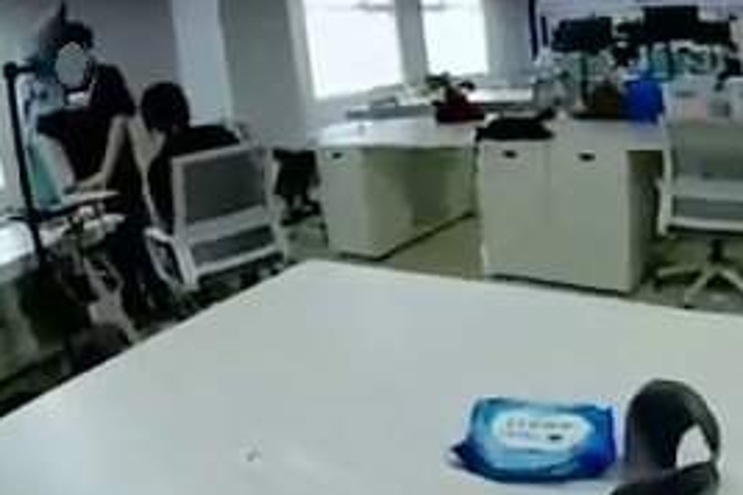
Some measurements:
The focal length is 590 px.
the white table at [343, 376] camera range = 0.860 m
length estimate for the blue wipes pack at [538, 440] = 0.172 m
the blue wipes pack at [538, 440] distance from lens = 0.628 m
